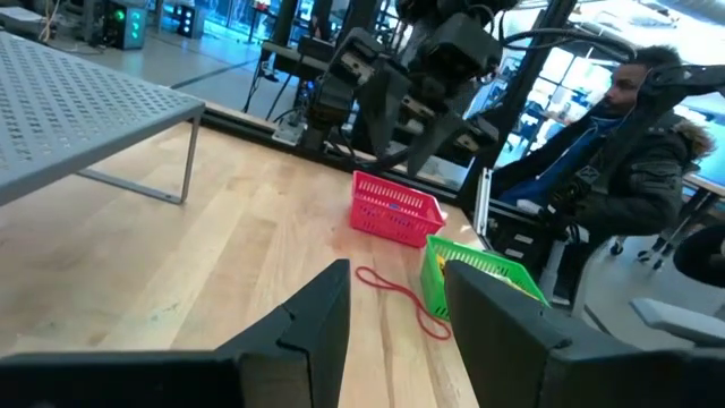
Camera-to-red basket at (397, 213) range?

0.557 m

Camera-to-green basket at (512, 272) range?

0.513 m

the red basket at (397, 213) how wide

0.141 m

